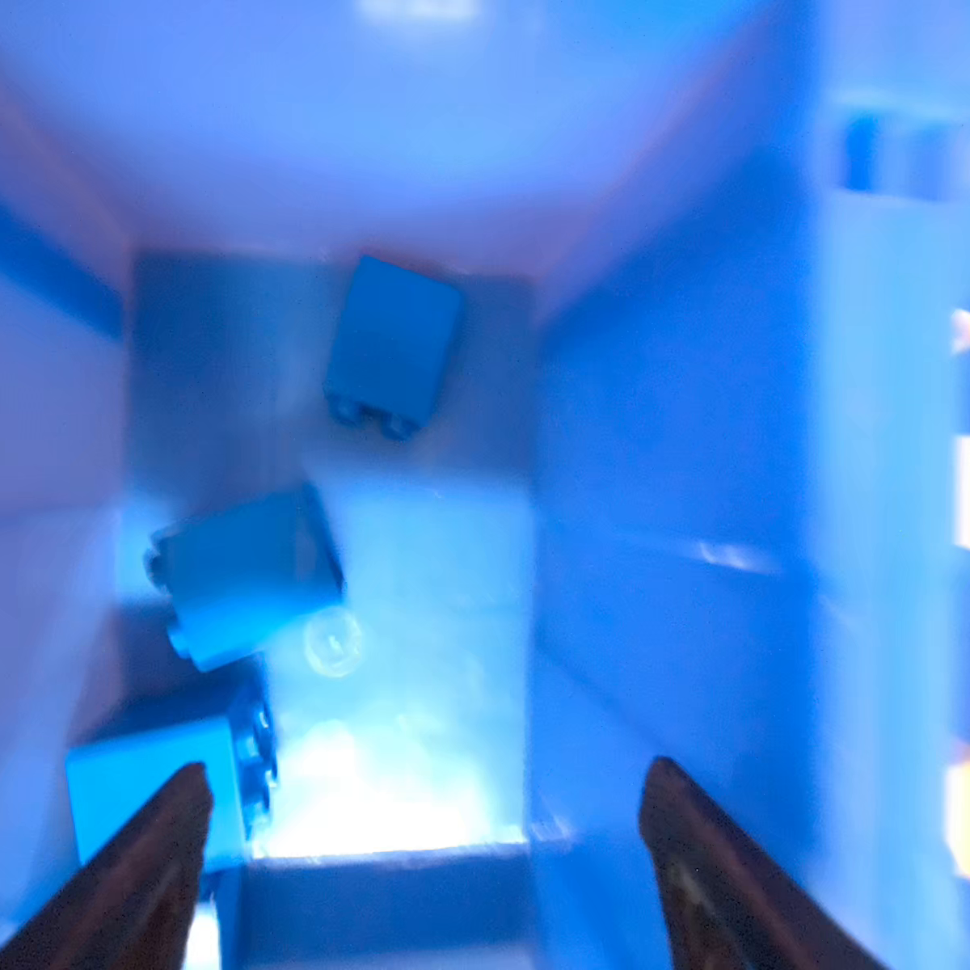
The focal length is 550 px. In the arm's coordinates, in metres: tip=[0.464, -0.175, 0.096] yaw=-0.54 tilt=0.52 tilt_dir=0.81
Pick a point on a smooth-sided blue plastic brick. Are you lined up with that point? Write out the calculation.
Smooth-sided blue plastic brick: at (402, 308)
Where the gripper would land: (388, 665)
Offset right in the image ≈ 0.001 m
Offset up in the image ≈ 0.099 m
Image right, in the arm's axes = (cos(yaw), sin(yaw)) = (cos(-0.54), sin(-0.54)) = (0.858, -0.514)
Image up, in the arm's axes = (-sin(yaw), cos(yaw)) = (0.514, 0.858)
Move = offset right · image right + offset up · image up = 0.001 · (0.858, -0.514) + 0.099 · (0.514, 0.858) = (0.052, 0.084) m
Goal = tip + move = (0.464, -0.175) + (0.052, 0.084) = (0.516, -0.091) m
Distance to move = √(0.052² + 0.084²) = 0.099 m
Lined up (within 0.02 m)? 0.099 ≥ 0.02, so no
